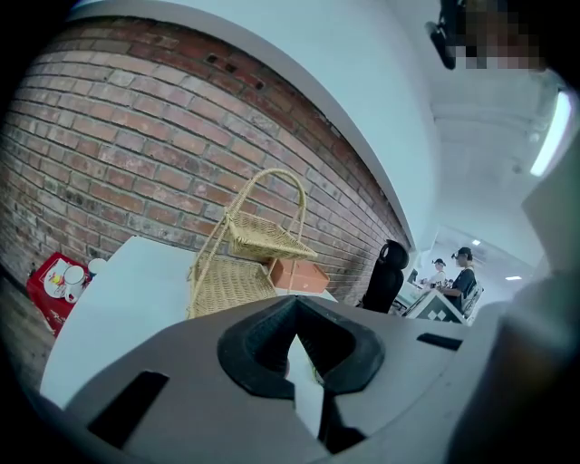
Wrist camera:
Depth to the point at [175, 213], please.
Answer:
360 millimetres.
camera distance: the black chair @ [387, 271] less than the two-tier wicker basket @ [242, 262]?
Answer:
Nope.
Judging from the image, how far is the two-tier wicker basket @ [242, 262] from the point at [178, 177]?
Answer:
338 millimetres.
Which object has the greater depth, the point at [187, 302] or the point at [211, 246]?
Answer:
The point at [211, 246].
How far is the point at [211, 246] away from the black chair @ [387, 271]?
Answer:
999 millimetres.
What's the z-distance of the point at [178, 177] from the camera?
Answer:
331 millimetres.
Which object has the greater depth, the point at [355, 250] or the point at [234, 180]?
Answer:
The point at [355, 250].
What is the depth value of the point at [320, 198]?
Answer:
627 millimetres.
